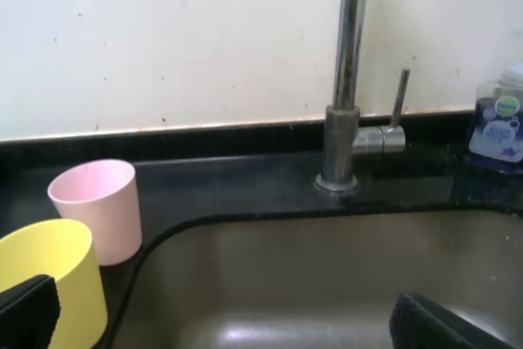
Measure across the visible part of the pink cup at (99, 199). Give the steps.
True span ~ 10.1 cm
Edges: (82, 164), (129, 257)
Apparent span = sqrt((129 - 82)**2 + (257 - 164)**2) = 104 px
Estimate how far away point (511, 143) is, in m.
0.411
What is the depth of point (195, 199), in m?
0.420
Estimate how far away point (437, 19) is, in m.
0.429
